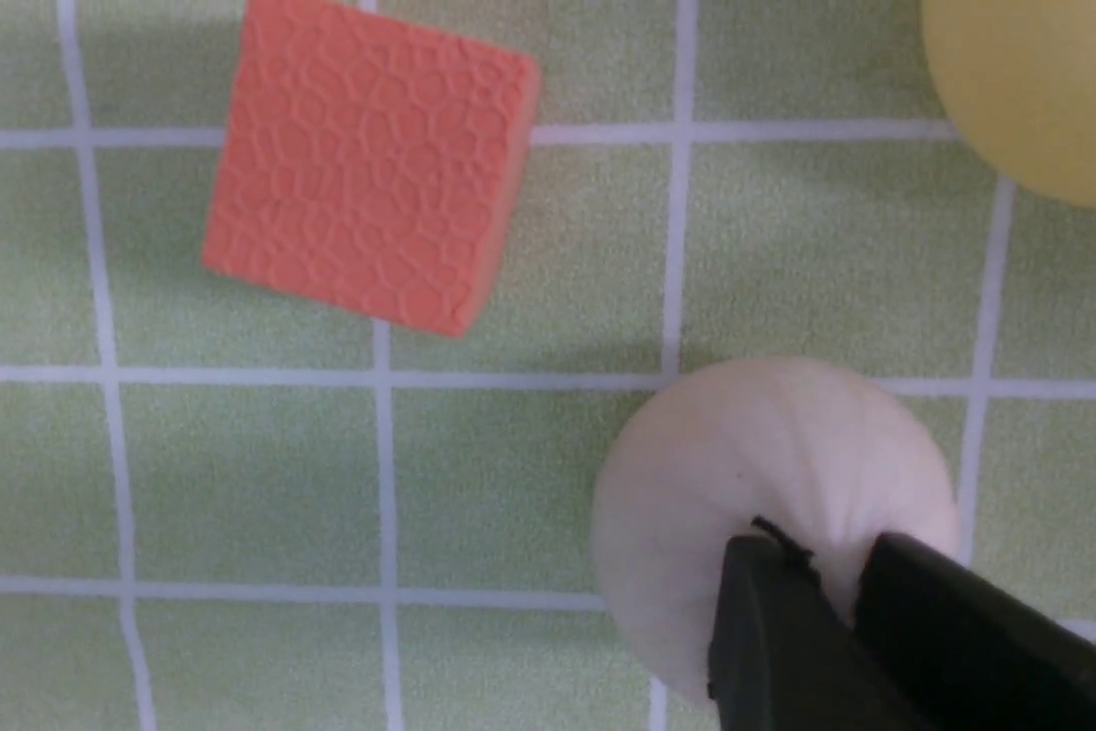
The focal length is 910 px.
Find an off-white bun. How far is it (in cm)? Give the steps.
Pixel: (776, 440)
Edges: (600, 591), (913, 416)
Size in the image = √((913 - 600)² + (591 - 416)²) = 359 px
Actual size ≈ 4.9 cm
Distance from the camera = focal length · actual size / size in the image = 910 · 4.9 / 359 = 12.4 cm
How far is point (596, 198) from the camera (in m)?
0.14
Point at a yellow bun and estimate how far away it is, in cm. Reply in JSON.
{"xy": [1015, 49], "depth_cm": 10.6}
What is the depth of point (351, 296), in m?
0.12
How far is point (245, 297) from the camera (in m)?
0.15
